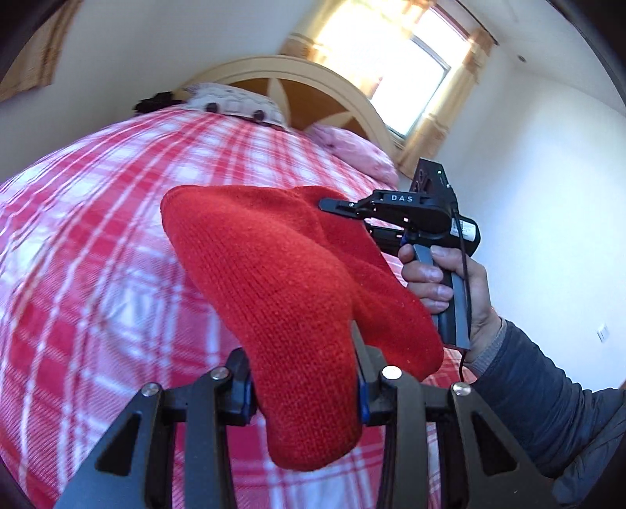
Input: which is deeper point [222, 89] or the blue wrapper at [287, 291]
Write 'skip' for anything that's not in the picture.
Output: skip
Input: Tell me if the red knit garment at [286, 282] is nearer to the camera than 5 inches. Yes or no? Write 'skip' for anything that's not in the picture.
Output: Yes
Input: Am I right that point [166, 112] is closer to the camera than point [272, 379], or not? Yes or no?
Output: No
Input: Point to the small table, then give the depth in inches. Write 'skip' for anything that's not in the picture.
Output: skip
